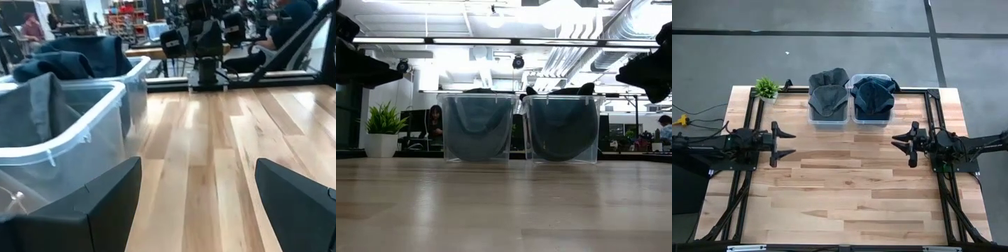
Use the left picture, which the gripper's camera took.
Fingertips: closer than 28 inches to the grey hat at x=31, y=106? yes
